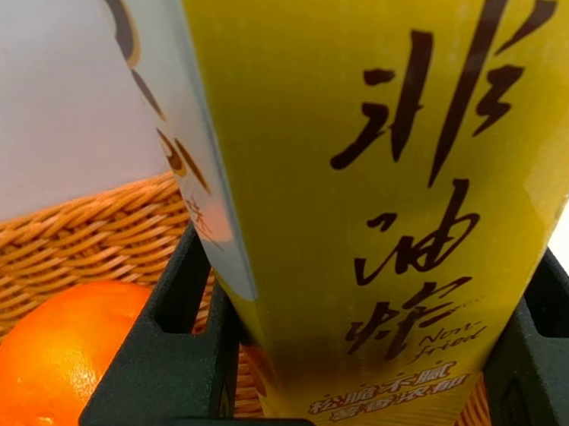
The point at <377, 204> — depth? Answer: ~62 mm.
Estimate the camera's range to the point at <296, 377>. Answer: ~92 mm.
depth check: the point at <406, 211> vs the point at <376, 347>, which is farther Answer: The point at <376, 347>.
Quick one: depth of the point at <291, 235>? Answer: ~65 mm.
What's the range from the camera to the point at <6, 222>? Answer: ~221 mm.
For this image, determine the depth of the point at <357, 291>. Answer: ~75 mm.
